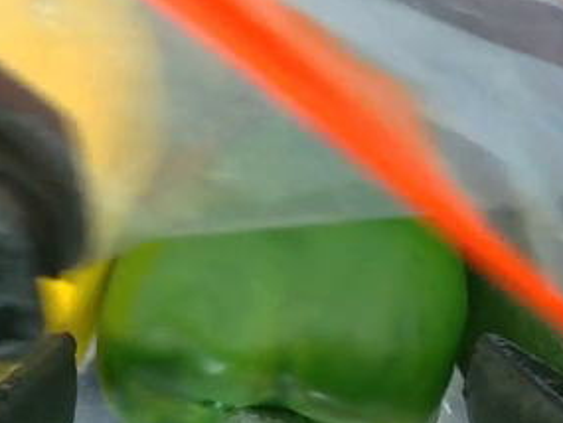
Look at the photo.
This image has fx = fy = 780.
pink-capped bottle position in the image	not found
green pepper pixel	287,333
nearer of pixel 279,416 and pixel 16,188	pixel 16,188
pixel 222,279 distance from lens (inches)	6
